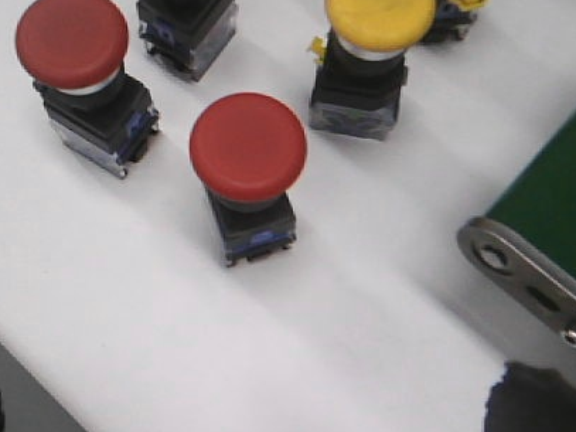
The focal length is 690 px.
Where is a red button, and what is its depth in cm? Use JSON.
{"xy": [71, 31], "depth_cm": 23.2}
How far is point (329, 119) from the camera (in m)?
0.294
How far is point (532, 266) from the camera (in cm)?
21.4
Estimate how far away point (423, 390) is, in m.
0.270
